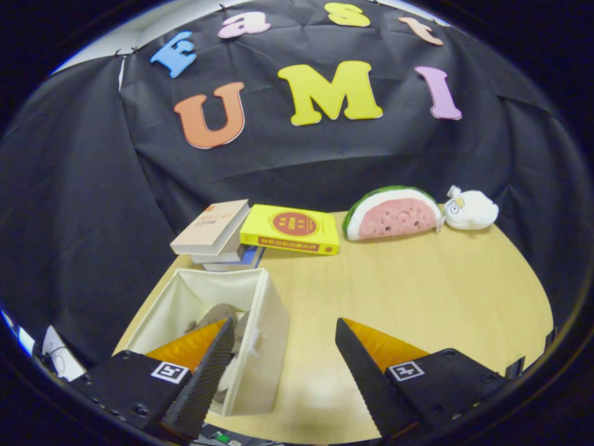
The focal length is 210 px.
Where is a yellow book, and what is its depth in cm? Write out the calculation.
Position in the image: (290, 230)
Edge pixels: (244, 223), (338, 235)
Apparent size = √((338 - 244)² + (235 - 223)²) = 95 px
True size ≈ 27.2 cm
Distance from the camera = focal length · true size / apparent size = 210 · 27.2 / 95 = 60.1 cm
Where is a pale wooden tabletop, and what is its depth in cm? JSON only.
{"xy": [426, 287], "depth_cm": 38.8}
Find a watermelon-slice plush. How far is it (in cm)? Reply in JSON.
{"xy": [393, 213], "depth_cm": 51.8}
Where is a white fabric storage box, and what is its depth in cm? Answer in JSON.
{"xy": [266, 333], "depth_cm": 26.5}
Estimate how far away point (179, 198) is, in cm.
93.7
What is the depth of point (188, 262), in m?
0.653
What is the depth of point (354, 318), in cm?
37.4
